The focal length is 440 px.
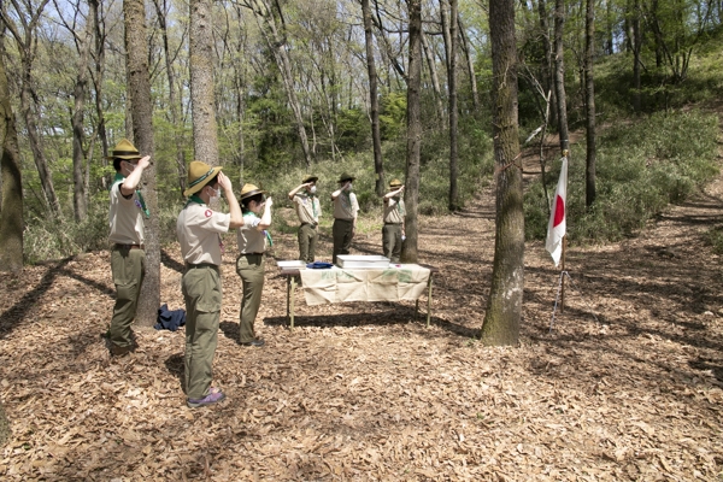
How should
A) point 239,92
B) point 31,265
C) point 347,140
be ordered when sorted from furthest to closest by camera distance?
point 347,140 > point 239,92 > point 31,265

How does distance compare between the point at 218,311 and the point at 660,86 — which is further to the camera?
the point at 660,86

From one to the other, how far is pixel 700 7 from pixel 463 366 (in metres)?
25.8

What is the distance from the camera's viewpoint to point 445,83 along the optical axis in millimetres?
40844

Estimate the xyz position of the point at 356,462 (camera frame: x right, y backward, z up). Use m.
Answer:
(-0.04, -3.30, -1.65)

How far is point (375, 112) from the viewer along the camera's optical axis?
17.7 m

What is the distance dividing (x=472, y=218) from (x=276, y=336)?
12667 millimetres

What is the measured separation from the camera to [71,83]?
19.5 metres

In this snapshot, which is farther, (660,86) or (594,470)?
(660,86)

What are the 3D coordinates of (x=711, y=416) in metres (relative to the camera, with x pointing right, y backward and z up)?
(3.09, -3.92, -1.55)

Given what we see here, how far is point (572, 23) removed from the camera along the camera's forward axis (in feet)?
68.1

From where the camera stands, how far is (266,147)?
3278cm

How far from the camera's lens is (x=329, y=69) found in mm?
31188

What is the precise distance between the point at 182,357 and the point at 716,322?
6861mm

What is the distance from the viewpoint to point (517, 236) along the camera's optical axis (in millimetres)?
5047

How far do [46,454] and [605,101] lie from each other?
89.3ft

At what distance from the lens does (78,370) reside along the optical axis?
175 inches

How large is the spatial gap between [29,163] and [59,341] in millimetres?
22338

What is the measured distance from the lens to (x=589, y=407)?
4.09 m

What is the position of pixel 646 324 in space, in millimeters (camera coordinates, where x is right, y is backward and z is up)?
(3955, -6156, -1162)

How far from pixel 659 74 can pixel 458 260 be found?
2054 cm

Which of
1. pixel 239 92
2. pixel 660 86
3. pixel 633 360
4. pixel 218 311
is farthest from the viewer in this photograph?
pixel 239 92

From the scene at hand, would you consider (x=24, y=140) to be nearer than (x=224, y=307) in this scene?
No
